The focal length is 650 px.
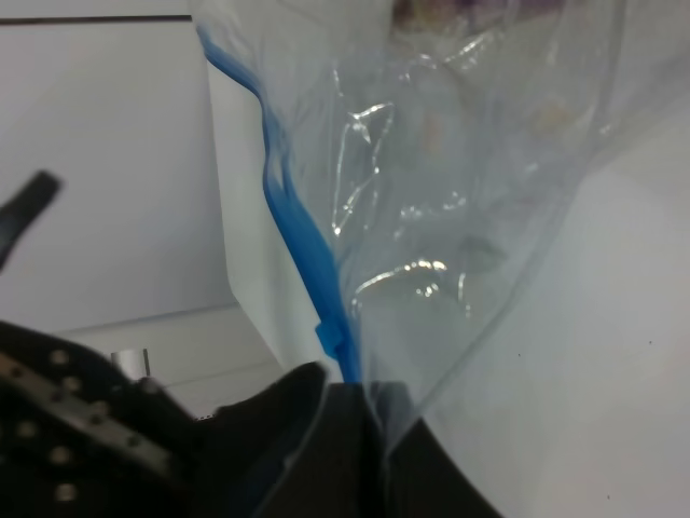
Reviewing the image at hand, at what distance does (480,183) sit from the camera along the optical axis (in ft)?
0.959

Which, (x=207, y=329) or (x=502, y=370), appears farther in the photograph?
(x=207, y=329)

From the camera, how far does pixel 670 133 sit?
0.205 m

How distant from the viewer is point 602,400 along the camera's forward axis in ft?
0.819

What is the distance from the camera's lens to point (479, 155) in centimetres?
29.0

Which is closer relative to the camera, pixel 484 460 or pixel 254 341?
pixel 484 460

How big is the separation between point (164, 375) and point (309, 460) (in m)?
1.137

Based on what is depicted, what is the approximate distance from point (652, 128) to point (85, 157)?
706mm

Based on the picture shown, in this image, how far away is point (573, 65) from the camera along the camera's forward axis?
23.8 cm

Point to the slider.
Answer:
[335, 340]

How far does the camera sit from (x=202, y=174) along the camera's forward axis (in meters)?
0.840

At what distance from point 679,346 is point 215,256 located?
759 millimetres

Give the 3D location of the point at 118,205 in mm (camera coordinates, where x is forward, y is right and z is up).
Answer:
(826, -284, 73)

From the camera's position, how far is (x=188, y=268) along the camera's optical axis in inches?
35.90

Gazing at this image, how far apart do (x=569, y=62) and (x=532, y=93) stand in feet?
0.068

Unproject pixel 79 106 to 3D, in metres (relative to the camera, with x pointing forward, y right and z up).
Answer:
(0.752, -0.302, 0.180)

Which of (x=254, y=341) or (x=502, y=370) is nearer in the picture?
(x=502, y=370)

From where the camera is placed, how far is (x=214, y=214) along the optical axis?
0.876 meters
